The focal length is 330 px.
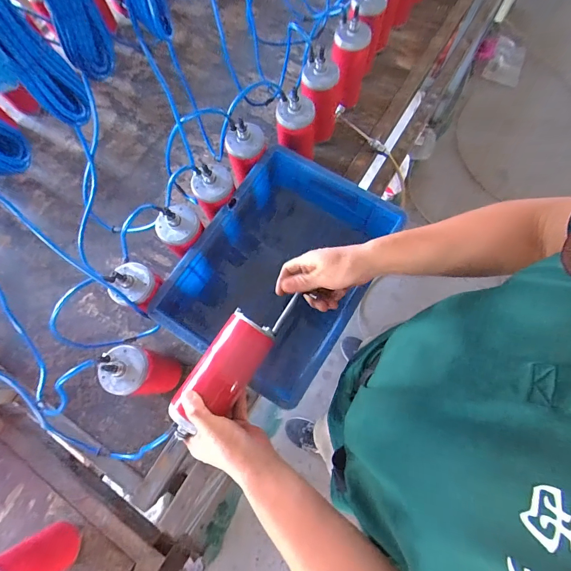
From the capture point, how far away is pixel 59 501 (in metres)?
0.608

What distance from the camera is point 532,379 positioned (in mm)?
218

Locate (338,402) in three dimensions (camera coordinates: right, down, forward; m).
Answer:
(0.083, 0.184, 0.522)

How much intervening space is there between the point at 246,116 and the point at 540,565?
915 millimetres

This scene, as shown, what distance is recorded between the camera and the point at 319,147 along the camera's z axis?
2.603ft

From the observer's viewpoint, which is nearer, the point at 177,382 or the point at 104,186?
the point at 177,382

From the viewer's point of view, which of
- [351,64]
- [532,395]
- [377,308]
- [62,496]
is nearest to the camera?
[532,395]

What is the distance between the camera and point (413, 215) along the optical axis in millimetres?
1550

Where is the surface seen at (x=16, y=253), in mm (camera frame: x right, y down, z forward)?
(-617, -73, 759)

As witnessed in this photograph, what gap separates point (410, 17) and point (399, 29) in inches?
3.27

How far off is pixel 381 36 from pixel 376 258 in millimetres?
728

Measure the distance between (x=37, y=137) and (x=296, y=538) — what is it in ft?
3.362

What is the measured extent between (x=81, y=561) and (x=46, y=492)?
137 millimetres

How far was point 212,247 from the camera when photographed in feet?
2.017

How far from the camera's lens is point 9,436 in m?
0.644

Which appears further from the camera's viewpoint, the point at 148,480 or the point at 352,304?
the point at 148,480

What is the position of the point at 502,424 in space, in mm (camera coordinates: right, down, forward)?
(146, 93, 223)

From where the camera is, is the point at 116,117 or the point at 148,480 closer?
the point at 148,480

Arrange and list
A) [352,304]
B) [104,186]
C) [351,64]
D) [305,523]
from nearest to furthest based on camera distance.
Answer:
[305,523]
[352,304]
[104,186]
[351,64]

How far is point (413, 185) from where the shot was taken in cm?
161.2

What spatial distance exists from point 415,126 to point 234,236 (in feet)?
1.777

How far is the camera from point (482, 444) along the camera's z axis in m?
0.226

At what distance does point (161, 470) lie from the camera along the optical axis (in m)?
0.631
